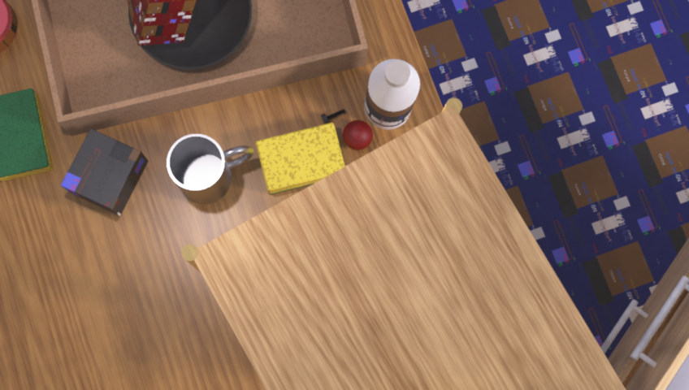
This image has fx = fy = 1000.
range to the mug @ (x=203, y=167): 1.31 meters
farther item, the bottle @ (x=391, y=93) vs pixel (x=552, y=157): pixel (x=552, y=157)
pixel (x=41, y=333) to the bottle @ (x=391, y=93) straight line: 0.54 meters
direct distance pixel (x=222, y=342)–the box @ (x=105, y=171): 0.26 meters
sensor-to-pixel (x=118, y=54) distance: 1.34 meters
